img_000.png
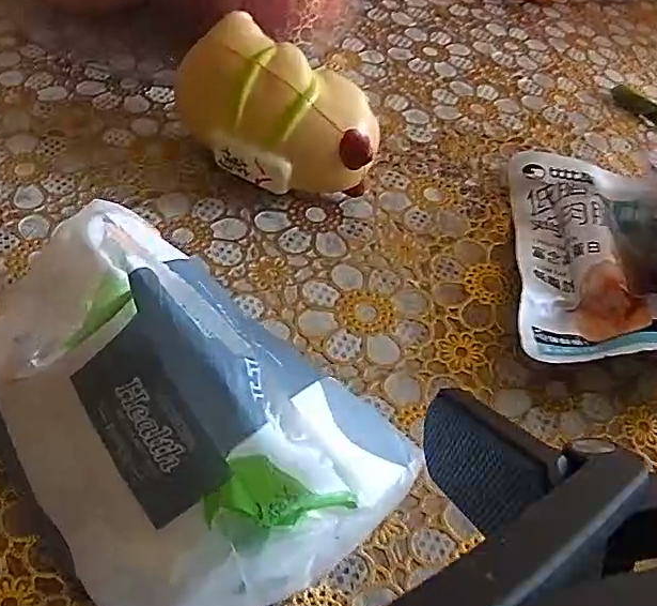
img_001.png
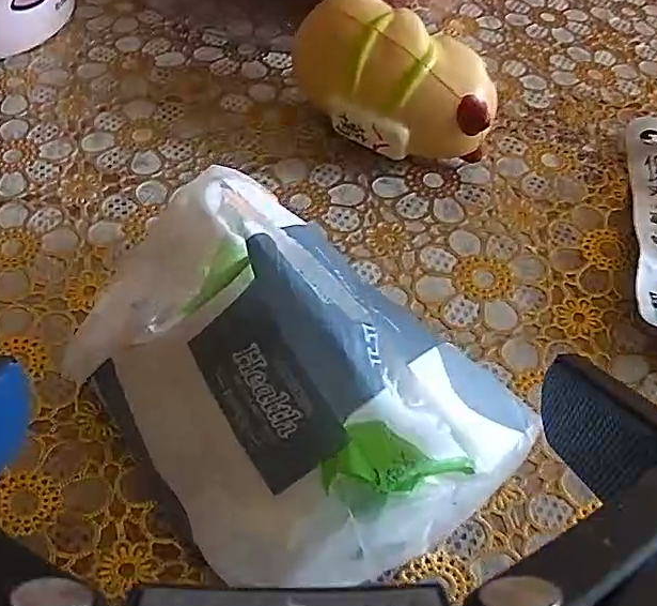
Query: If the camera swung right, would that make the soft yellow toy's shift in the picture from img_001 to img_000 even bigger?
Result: yes
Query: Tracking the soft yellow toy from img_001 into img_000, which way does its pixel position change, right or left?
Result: left
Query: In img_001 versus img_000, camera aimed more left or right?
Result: left
